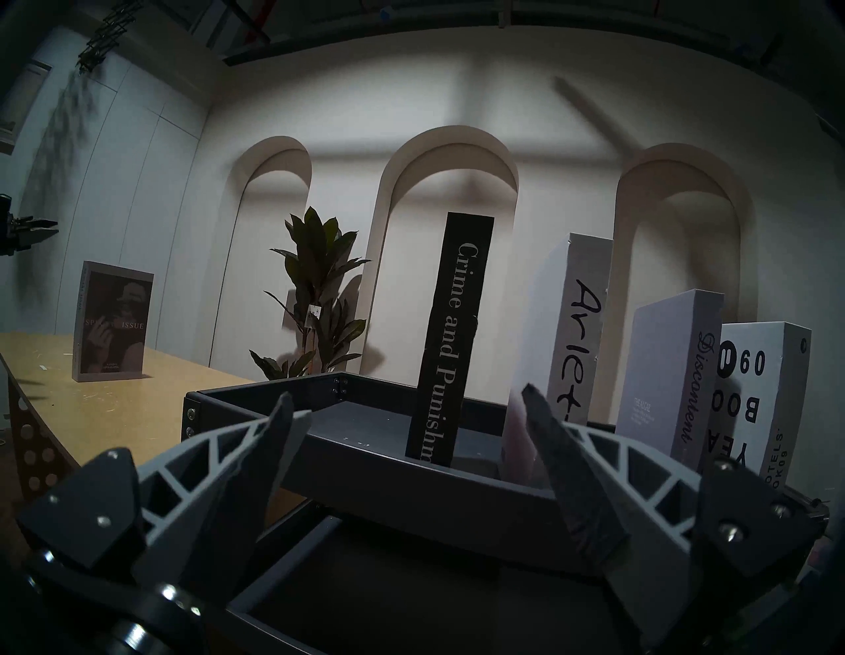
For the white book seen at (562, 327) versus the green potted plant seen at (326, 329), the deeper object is the green potted plant.
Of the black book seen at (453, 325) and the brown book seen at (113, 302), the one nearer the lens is the black book.
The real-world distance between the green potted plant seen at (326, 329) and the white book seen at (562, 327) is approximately 164.3 cm.
